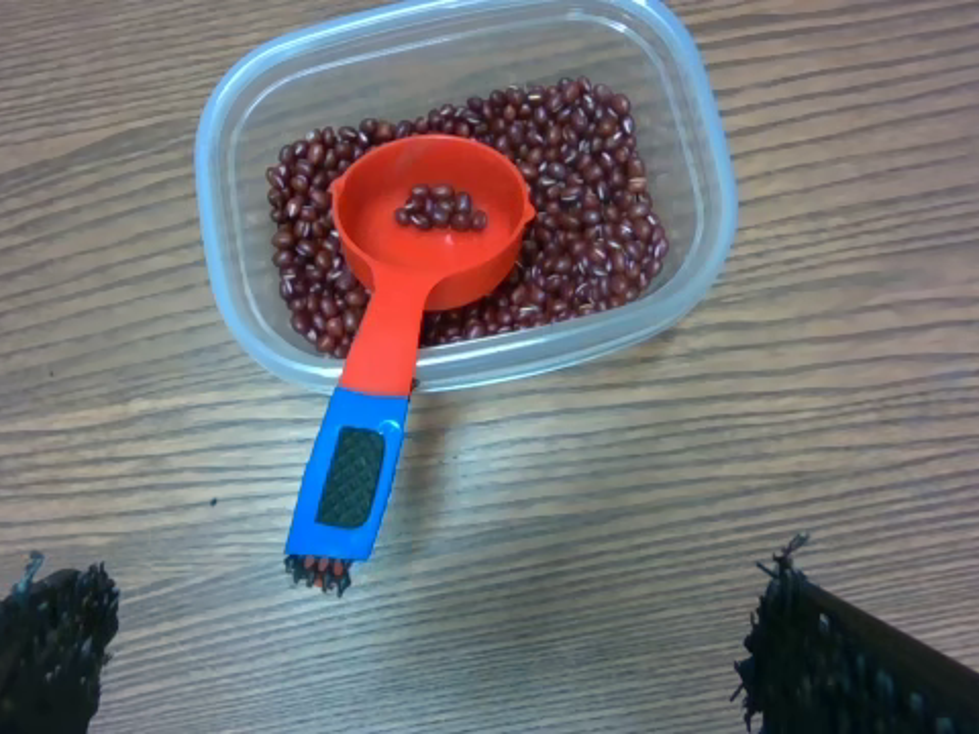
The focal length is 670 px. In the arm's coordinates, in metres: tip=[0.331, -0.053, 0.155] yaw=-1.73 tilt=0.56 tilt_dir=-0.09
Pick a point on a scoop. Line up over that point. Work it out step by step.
Scoop: pixel (333, 527)
Spot straight below the gripper: (457, 509)
Offset right in the picture ~ -0.029 m
Offset up in the picture ~ 0.003 m
Picture right, in the arm's axes = (cos(yaw), sin(yaw)) = (cos(-1.73), sin(-1.73)) = (-0.159, -0.987)
Picture up, in the arm's axes = (-sin(yaw), cos(yaw)) = (0.987, -0.159)
Move = offset right * picture right + offset up * picture up = -0.029 * (-0.159, -0.987) + 0.003 * (0.987, -0.159) = (0.008, 0.028) m
Goal = tip + move = (0.331, -0.053) + (0.008, 0.028) = (0.339, -0.025) m
Length of the move = sqrt(0.008**2 + 0.028**2) = 0.029 m
Lined up already (within 0.02 m)? 0.029 >= 0.02, so no
